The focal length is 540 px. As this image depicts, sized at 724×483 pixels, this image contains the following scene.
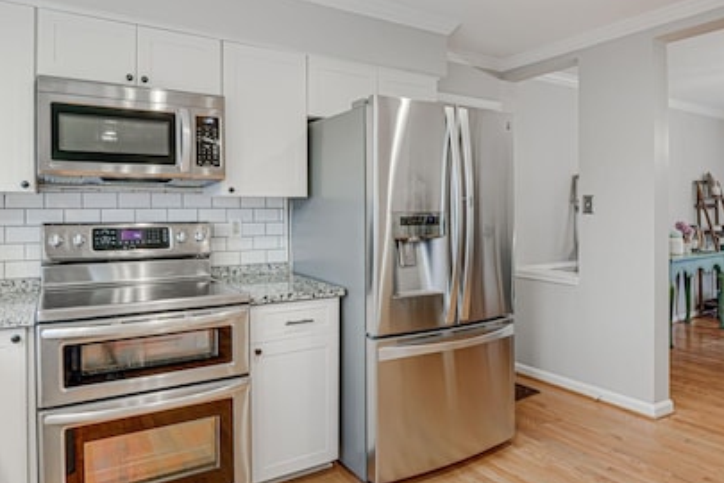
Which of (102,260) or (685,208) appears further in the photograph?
(685,208)

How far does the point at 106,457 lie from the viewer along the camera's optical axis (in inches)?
79.6

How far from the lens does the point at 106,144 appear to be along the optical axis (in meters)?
2.22

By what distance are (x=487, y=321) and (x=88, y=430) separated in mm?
1901

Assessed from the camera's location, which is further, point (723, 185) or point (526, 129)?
point (723, 185)

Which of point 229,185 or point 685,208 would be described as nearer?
point 229,185

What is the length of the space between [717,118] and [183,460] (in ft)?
25.2

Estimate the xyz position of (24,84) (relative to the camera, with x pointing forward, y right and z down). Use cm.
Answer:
(209, -140, -65)

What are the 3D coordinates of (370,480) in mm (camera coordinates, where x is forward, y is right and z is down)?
(2554, 31, 1089)

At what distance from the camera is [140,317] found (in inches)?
79.6

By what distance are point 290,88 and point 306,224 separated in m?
0.74

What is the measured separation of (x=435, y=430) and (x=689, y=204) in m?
5.63

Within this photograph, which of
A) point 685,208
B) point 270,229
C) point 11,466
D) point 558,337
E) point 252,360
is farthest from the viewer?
point 685,208

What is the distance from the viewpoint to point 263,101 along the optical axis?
2688 millimetres

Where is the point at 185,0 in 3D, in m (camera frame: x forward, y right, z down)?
(2.39, -0.83, -1.13)

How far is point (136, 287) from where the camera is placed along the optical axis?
2483 millimetres

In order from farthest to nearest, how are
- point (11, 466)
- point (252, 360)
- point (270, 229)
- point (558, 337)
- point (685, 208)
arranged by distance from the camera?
1. point (685, 208)
2. point (558, 337)
3. point (270, 229)
4. point (252, 360)
5. point (11, 466)

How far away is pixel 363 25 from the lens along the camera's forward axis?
2976 mm

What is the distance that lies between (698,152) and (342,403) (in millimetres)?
6236

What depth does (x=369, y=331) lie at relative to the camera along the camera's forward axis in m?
2.50

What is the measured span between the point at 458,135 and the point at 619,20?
64.4 inches

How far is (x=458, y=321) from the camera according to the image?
2.72 m

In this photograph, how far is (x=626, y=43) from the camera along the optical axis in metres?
3.44
